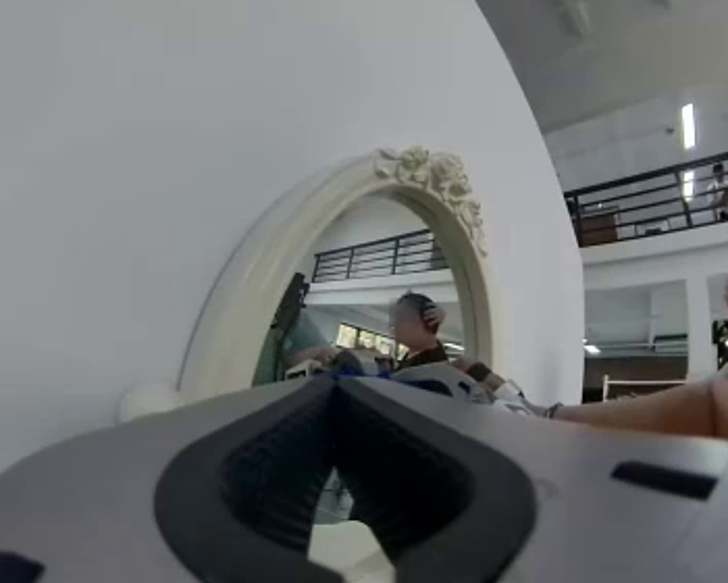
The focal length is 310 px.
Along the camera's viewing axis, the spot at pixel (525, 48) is 3344 mm out.
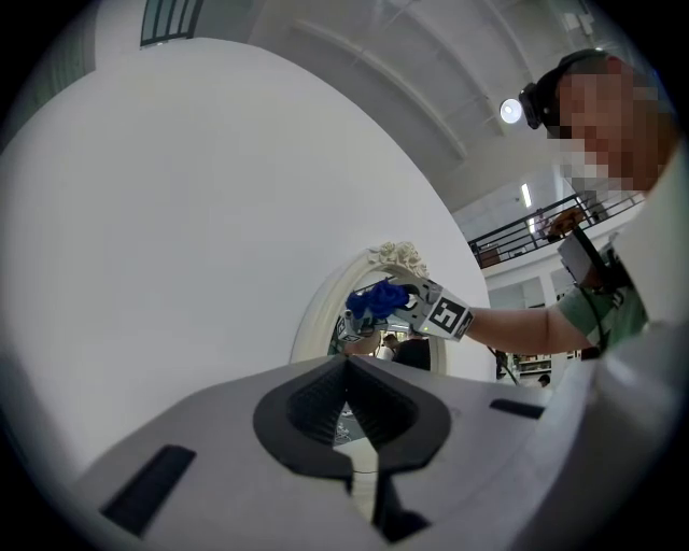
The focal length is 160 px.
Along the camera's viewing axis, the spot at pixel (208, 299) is 217 mm out.
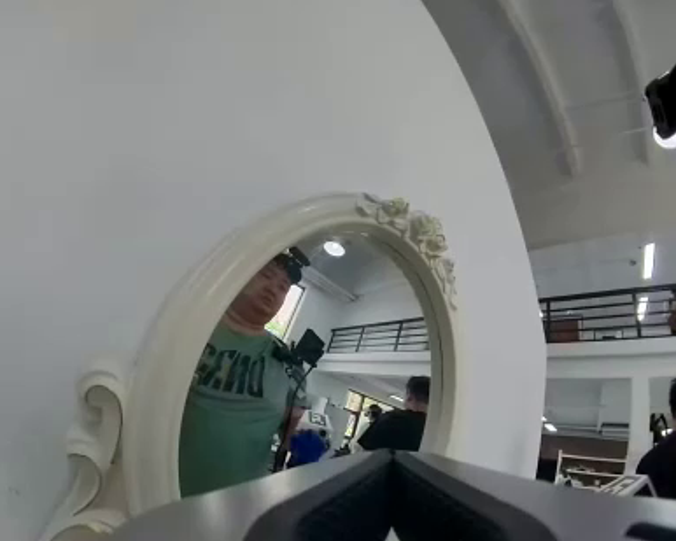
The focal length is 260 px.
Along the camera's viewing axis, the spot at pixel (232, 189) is 326 mm out.
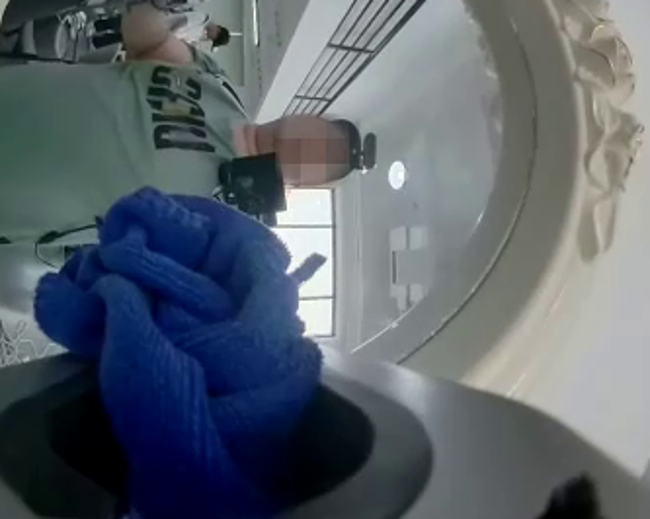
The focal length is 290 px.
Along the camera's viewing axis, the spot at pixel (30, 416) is 40 mm out.
